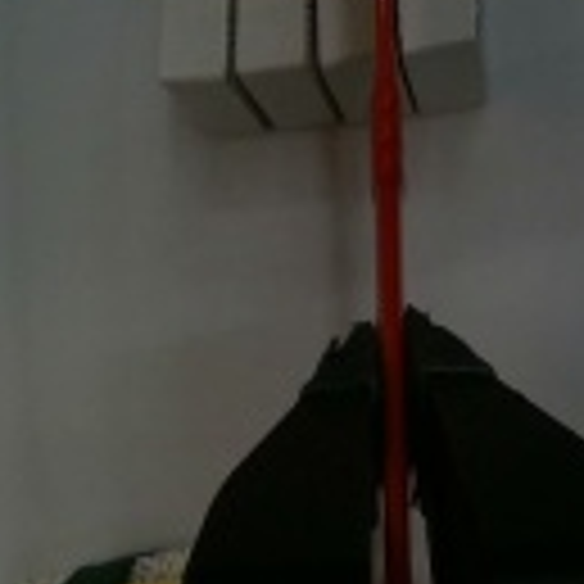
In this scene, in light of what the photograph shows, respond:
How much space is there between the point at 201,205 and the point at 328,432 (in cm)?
14.3

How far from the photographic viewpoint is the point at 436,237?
8.33 inches

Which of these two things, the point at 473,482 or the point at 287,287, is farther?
the point at 287,287

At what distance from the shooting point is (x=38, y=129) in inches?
10.28

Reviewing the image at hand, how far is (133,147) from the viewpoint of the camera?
24.8 cm

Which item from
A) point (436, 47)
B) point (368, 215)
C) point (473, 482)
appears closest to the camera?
point (473, 482)

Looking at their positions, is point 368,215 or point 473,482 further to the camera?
point 368,215

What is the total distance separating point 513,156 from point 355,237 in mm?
51

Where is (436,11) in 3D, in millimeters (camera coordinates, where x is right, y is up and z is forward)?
(38, 55, 184)

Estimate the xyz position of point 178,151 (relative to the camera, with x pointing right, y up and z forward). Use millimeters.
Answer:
(-38, 35, 242)

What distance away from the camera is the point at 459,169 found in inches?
8.36

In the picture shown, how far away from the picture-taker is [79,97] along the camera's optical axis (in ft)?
0.84

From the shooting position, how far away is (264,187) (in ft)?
0.76

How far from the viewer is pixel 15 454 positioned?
0.804ft

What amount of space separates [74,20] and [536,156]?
0.17m

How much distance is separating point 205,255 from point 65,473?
7.1cm

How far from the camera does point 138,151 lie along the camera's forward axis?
0.25 meters

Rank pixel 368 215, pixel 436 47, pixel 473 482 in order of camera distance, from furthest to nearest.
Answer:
1. pixel 368 215
2. pixel 436 47
3. pixel 473 482

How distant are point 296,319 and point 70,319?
0.262 ft

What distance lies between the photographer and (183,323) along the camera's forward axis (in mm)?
233

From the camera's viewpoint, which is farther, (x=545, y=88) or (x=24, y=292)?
(x=24, y=292)

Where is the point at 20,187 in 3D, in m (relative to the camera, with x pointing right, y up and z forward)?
(-0.096, 0.028, 0.260)

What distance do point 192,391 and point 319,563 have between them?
0.517 ft
